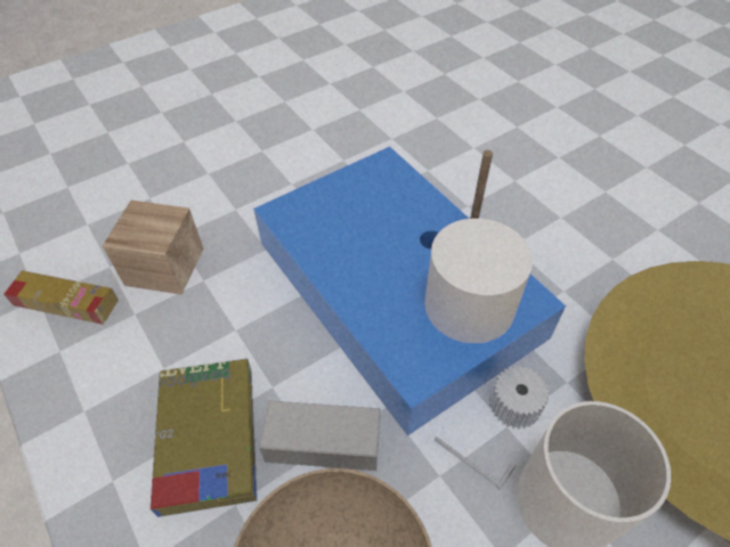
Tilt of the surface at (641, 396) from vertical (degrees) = 67
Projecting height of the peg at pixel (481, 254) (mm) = 47
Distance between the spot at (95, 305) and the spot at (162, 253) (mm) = 59
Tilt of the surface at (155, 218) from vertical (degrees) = 90
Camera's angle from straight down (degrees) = 38
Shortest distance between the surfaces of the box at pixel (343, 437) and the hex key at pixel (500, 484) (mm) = 32
